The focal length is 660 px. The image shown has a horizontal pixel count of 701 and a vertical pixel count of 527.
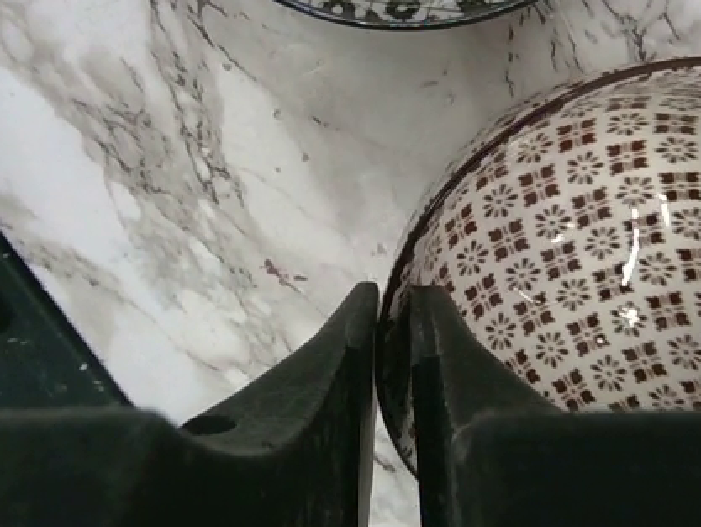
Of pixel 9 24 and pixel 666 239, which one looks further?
pixel 9 24

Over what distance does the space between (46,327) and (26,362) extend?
0.059 ft

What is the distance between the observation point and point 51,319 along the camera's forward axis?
23.7 centimetres

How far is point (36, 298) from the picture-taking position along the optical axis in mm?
234

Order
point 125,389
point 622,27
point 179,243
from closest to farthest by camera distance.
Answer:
1. point 622,27
2. point 179,243
3. point 125,389

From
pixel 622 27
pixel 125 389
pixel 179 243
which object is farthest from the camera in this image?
pixel 125 389

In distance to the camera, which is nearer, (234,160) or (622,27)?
(622,27)

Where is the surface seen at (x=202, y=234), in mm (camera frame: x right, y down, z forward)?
(-46, -9, 213)

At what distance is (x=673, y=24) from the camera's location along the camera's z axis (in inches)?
6.40

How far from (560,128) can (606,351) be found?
0.065m

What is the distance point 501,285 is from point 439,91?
0.186ft

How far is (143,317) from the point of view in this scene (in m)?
0.230

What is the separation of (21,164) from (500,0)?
0.162m

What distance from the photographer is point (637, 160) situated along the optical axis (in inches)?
6.59

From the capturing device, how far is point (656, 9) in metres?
0.162

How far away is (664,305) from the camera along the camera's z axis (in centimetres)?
17.8

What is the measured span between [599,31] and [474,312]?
0.083 metres

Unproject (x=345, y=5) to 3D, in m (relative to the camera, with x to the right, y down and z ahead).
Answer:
(-0.001, -0.049, 0.124)

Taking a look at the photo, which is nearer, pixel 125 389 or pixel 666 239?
pixel 666 239

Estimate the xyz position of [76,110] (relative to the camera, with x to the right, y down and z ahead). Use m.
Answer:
(-0.081, -0.046, 0.203)

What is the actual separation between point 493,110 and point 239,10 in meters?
0.076

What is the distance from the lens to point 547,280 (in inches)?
7.24

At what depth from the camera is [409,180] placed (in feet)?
0.636
